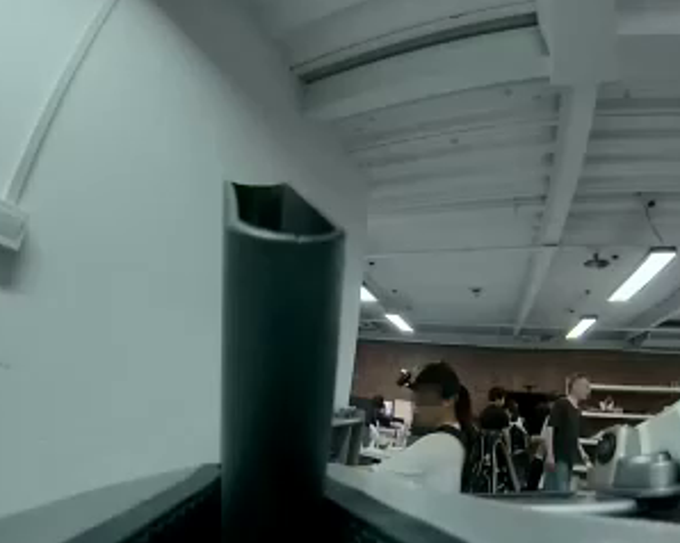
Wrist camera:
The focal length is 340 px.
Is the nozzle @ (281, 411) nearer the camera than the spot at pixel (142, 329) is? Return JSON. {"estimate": true}
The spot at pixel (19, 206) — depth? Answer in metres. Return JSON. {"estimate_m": 0.514}
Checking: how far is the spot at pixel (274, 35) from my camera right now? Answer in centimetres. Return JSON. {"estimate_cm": 150.2}
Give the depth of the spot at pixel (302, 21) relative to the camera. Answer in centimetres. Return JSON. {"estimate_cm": 143.6}
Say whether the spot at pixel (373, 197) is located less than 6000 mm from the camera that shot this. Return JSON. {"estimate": true}
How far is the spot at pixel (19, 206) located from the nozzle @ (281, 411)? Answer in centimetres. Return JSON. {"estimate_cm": 79.2}
